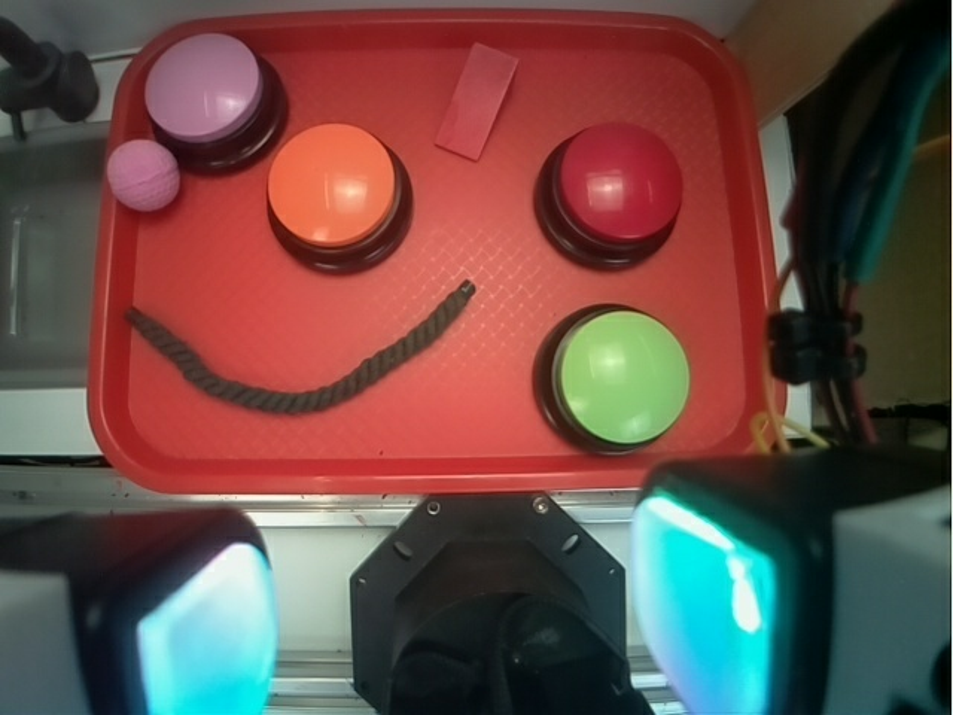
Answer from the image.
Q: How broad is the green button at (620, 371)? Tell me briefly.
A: Maybe 7.3cm.
